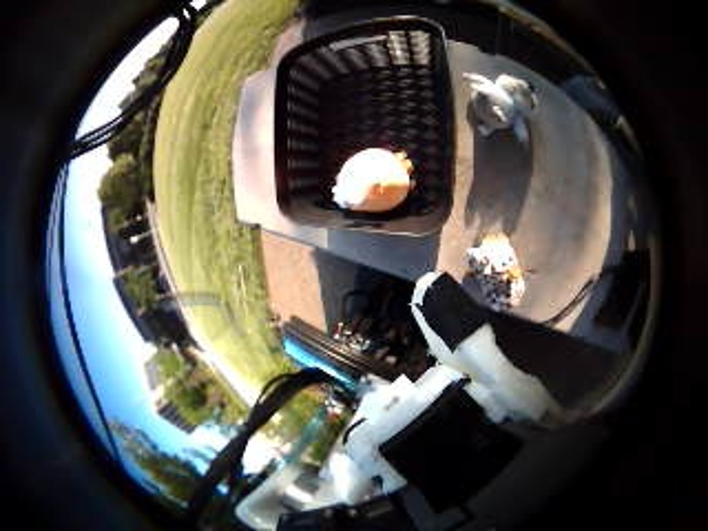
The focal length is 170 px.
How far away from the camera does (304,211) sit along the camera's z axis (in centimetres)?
32.5

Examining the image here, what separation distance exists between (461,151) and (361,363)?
18.75 inches

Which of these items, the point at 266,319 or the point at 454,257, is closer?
the point at 454,257

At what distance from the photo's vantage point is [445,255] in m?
0.34

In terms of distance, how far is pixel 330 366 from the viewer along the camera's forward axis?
0.37m

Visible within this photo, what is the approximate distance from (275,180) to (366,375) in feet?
1.42

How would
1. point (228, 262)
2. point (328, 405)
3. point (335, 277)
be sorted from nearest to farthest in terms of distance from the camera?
point (328, 405) → point (335, 277) → point (228, 262)

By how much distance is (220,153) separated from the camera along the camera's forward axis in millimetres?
1284

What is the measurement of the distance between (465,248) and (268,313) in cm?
215.9

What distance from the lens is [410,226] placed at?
0.24m

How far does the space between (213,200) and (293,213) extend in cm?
218.6

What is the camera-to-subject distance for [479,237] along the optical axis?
0.29m

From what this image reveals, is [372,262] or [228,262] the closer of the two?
[372,262]

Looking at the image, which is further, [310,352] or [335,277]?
[335,277]

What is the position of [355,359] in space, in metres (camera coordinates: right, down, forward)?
(0.005, 0.220, 0.342)

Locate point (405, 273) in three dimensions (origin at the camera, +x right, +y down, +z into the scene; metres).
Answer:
(0.131, 0.030, 0.402)

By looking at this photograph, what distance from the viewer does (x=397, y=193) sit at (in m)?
0.26

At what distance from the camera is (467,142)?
0.750ft

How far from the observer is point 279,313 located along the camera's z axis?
1.83 m

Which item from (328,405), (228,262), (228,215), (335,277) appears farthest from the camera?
(228,262)

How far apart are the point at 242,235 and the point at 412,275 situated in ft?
5.75

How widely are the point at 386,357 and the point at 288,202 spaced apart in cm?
53.1

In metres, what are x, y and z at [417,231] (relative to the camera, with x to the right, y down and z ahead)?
(0.085, -0.040, 0.213)
